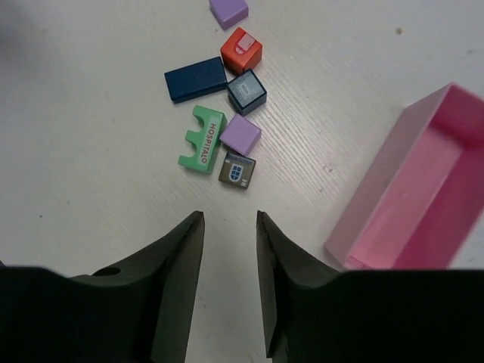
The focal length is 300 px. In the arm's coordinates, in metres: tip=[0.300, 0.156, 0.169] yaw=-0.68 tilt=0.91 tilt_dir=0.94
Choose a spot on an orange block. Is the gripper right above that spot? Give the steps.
Orange block: at (240, 51)
Spot straight below the gripper: (244, 205)
Gap right in the image ≈ -0.003 m
Gap up in the image ≈ 0.147 m
Image right, in the arm's axes = (cos(yaw), sin(yaw)) = (cos(-0.68), sin(-0.68)) = (0.778, -0.629)
Image up, in the arm's axes = (-sin(yaw), cos(yaw)) = (0.629, 0.778)
Move = gap right × image right + gap up × image up = -0.003 × (0.778, -0.629) + 0.147 × (0.629, 0.778) = (0.090, 0.116) m
Target = tip + move = (0.300, 0.156) + (0.090, 0.116) = (0.390, 0.272) m
Distance to move = √(0.090² + 0.116²) = 0.147 m
Lined up (within 0.02 m)? 0.147 ≥ 0.02, so no
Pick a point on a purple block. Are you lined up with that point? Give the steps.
Purple block: at (240, 135)
Spot straight below the gripper: (244, 205)
Gap right in the image ≈ -0.003 m
Gap up in the image ≈ 0.067 m
Image right, in the arm's axes = (cos(yaw), sin(yaw)) = (cos(-0.68), sin(-0.68)) = (0.778, -0.629)
Image up, in the arm's axes = (-sin(yaw), cos(yaw)) = (0.629, 0.778)
Move = gap right × image right + gap up × image up = -0.003 × (0.778, -0.629) + 0.067 × (0.629, 0.778) = (0.040, 0.054) m
Target = tip + move = (0.300, 0.156) + (0.040, 0.054) = (0.340, 0.210) m
Distance to move = √(0.040² + 0.054²) = 0.067 m
Lined up (within 0.02 m)? 0.067 ≥ 0.02, so no
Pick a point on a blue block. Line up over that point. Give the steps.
Blue block: at (202, 79)
Spot straight below the gripper: (244, 205)
Gap right in the image ≈ -0.043 m
Gap up in the image ≈ 0.126 m
Image right, in the arm's axes = (cos(yaw), sin(yaw)) = (cos(-0.68), sin(-0.68)) = (0.778, -0.629)
Image up, in the arm's axes = (-sin(yaw), cos(yaw)) = (0.629, 0.778)
Move = gap right × image right + gap up × image up = -0.043 × (0.778, -0.629) + 0.126 × (0.629, 0.778) = (0.046, 0.125) m
Target = tip + move = (0.300, 0.156) + (0.046, 0.125) = (0.346, 0.281) m
Distance to move = √(0.046² + 0.125²) = 0.133 m
Lined up already (within 0.02 m)? 0.133 ≥ 0.02, so no
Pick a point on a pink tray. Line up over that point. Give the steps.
Pink tray: at (414, 208)
Spot straight below the gripper: (244, 205)
Gap right in the image ≈ 0.171 m
Gap up in the image ≈ 0.000 m
Image right, in the arm's axes = (cos(yaw), sin(yaw)) = (cos(-0.68), sin(-0.68)) = (0.778, -0.629)
Image up, in the arm's axes = (-sin(yaw), cos(yaw)) = (0.629, 0.778)
Move = gap right × image right + gap up × image up = 0.171 × (0.778, -0.629) + 0.000 × (0.629, 0.778) = (0.133, -0.108) m
Target = tip + move = (0.300, 0.156) + (0.133, -0.108) = (0.433, 0.048) m
Distance to move = √(0.133² + (-0.108)²) = 0.171 m
Lined up already (within 0.02 m)? 0.171 ≥ 0.02, so no
